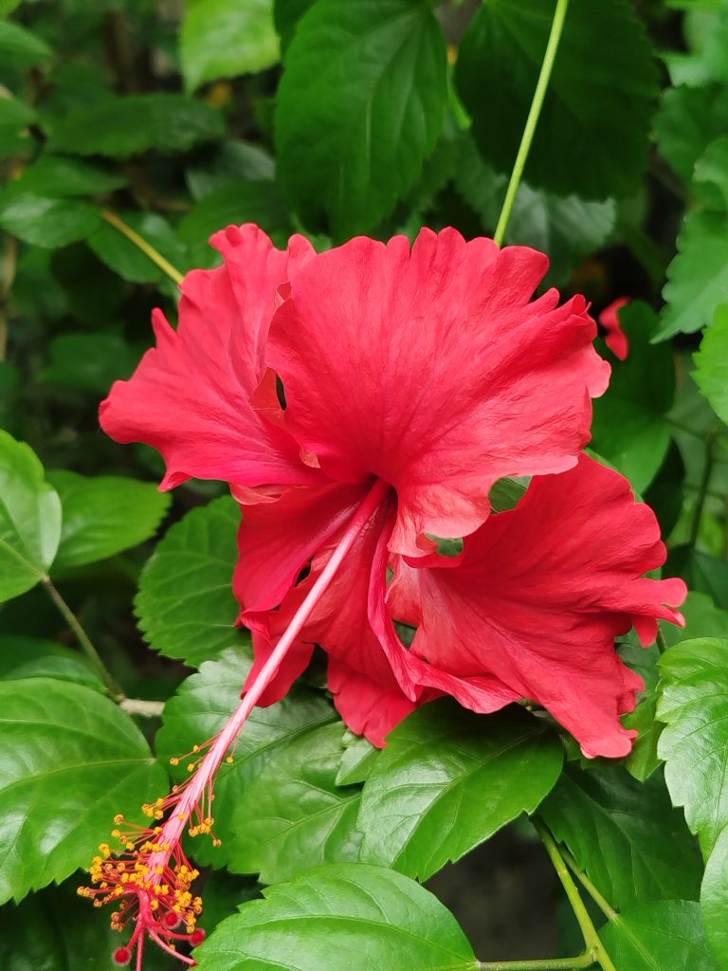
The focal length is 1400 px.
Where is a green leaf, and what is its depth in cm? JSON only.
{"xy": [268, 776], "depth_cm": 27.0}
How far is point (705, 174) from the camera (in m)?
0.30
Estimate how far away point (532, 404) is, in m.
0.23
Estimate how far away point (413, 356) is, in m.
0.24
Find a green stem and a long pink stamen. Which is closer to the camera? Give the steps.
Green stem: at (82, 639), depth: about 30.2 cm
Long pink stamen: at (160, 848), depth: about 24.0 cm
Depths: 24.0 < 30.2
Closer to the camera: long pink stamen
